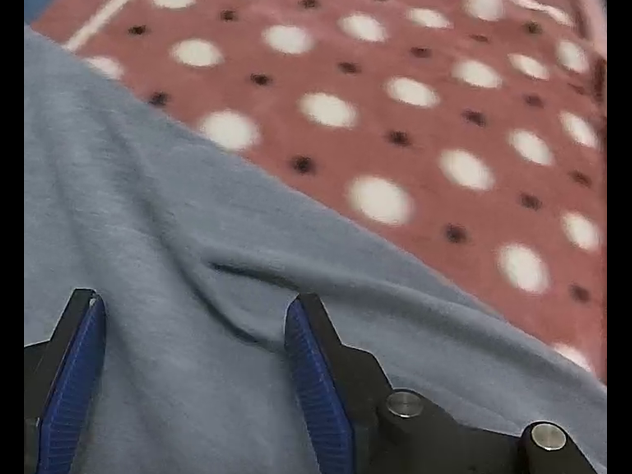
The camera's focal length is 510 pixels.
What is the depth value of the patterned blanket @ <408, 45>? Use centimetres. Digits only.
22.3
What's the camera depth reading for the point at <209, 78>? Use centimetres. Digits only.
18.7
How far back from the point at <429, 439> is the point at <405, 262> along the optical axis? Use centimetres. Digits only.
8.1
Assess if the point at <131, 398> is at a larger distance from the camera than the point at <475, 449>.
yes
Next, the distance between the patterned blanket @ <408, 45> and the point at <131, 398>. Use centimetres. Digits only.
19.0
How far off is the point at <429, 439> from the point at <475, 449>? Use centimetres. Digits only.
1.1
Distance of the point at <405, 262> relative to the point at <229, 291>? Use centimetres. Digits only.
5.5
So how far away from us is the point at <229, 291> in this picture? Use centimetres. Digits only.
13.9
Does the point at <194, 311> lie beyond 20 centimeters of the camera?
no
